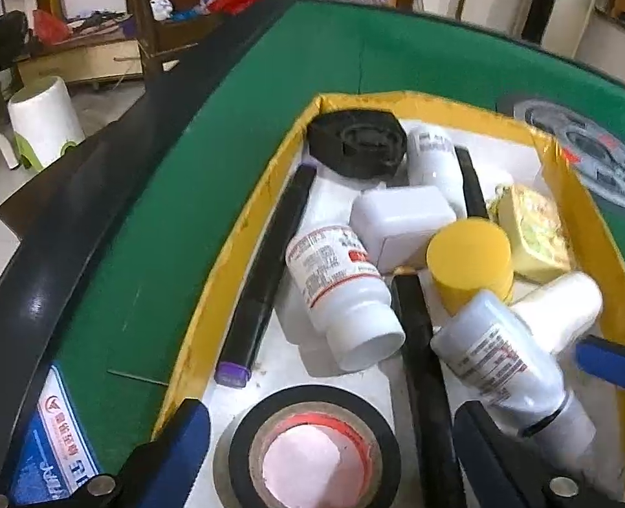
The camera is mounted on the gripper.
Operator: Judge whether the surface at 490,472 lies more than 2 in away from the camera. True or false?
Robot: True.
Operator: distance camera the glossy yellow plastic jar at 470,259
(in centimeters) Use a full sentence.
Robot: In camera coordinates, the glossy yellow plastic jar at 470,259 has a depth of 16.4 cm.
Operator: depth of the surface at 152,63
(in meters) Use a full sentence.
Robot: Along the camera's viewing axis, the surface at 152,63 is 1.199 m out.
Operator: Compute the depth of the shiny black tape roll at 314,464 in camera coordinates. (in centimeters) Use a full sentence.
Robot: The shiny black tape roll at 314,464 lies at roughly 13.6 cm from the camera.
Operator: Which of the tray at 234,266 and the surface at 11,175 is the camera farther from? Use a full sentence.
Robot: For the tray at 234,266 versus the surface at 11,175, the deeper object is the surface at 11,175.
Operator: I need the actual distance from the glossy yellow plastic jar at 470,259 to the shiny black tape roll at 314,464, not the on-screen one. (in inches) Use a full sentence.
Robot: Going straight from the glossy yellow plastic jar at 470,259 to the shiny black tape roll at 314,464 covers 4.2 in.
